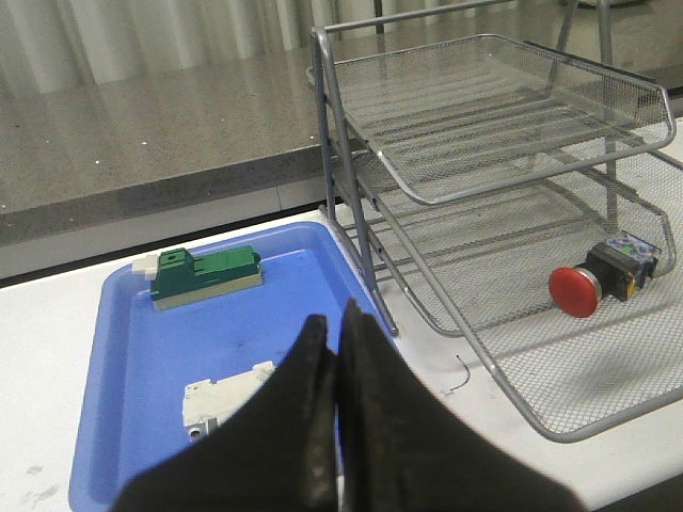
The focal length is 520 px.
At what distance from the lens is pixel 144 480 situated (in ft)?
0.198

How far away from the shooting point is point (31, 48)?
43.60 inches

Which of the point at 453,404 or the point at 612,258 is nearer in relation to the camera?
the point at 612,258

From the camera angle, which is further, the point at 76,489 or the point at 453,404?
the point at 453,404

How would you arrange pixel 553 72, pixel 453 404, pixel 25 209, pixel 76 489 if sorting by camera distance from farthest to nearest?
pixel 25 209
pixel 553 72
pixel 453 404
pixel 76 489

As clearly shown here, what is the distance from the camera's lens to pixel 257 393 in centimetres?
8.4

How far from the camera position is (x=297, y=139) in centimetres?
72.6

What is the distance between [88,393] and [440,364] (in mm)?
304

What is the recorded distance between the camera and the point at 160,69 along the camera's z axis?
1202 millimetres

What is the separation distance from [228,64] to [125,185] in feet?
2.094

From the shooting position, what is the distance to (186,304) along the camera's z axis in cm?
58.1

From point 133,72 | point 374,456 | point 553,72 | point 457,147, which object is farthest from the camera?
point 133,72

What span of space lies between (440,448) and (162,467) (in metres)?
0.034

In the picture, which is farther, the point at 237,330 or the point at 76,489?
the point at 237,330

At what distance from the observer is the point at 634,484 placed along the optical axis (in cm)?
35.1

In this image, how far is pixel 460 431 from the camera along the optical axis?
0.239 ft

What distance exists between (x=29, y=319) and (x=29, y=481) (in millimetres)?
238

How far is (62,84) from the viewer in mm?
1160

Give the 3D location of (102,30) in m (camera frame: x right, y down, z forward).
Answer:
(-0.513, -0.433, 1.132)

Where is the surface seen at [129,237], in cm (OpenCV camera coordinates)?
(-28.0, 0.7, 69.3)

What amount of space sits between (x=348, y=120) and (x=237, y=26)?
0.846 m

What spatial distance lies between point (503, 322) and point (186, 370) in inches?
11.84

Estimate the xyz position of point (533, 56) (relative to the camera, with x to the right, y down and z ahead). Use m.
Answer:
(0.220, -0.204, 0.609)
